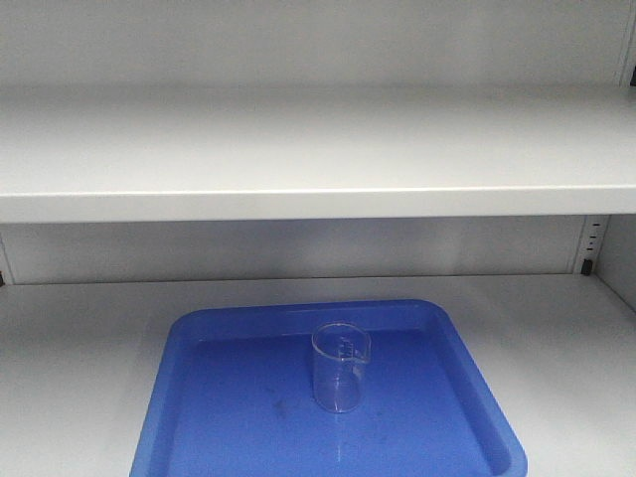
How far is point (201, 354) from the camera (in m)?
0.575
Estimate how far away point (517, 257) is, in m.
0.747
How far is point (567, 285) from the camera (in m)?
0.715
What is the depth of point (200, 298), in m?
0.680
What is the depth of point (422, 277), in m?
0.732
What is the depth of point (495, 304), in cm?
67.5
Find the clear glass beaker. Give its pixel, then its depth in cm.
(338, 375), 53.1 cm
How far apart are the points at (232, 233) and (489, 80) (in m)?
0.404
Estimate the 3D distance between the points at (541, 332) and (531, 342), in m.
0.027
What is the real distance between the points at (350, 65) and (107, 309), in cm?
45.4
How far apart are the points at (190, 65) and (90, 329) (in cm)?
35.5
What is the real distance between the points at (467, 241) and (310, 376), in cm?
33.0
